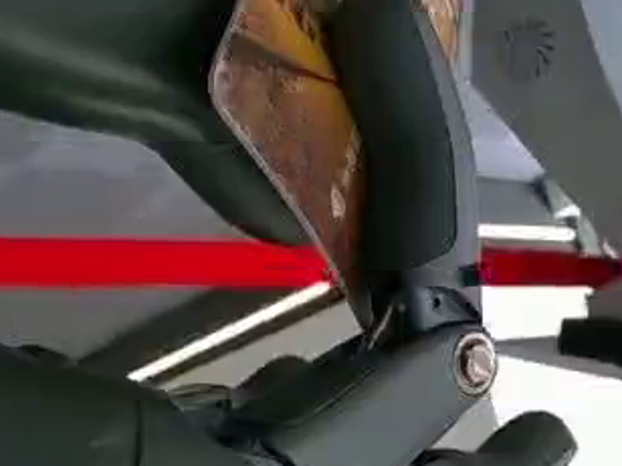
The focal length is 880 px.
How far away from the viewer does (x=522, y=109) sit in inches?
49.54

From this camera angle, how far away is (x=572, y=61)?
1.195 m

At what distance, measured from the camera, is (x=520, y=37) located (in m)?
1.262

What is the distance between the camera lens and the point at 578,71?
1187mm
